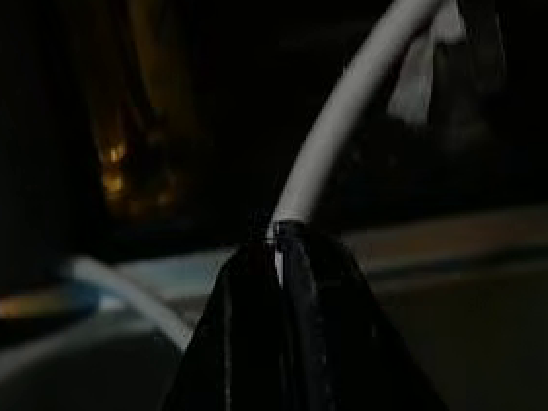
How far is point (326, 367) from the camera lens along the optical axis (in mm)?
77

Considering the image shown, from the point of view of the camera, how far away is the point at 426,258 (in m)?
0.355

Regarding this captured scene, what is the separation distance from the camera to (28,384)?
1.151 ft

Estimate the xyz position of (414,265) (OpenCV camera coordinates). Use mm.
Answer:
(60, 25, 353)

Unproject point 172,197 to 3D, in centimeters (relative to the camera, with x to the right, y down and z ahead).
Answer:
(-5.2, -0.5, 39.4)

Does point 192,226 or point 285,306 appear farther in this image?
point 192,226

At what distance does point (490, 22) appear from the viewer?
34.1 cm

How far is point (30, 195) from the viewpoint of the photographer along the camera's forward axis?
1.128ft

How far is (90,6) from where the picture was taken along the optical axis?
34.0 centimetres

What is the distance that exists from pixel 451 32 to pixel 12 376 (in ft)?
0.806

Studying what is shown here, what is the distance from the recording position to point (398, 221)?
37.2 cm

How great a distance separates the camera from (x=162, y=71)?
1.220 ft

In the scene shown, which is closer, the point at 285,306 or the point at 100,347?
the point at 285,306

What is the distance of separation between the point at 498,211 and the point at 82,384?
0.204 metres

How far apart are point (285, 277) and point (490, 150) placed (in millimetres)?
319

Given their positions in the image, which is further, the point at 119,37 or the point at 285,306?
the point at 119,37

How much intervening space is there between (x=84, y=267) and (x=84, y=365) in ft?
0.145

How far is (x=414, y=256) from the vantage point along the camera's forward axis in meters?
0.356

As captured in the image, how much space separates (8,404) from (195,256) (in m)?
0.106

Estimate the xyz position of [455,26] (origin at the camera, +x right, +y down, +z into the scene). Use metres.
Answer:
(0.078, -0.078, 0.340)

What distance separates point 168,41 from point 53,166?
0.266 feet
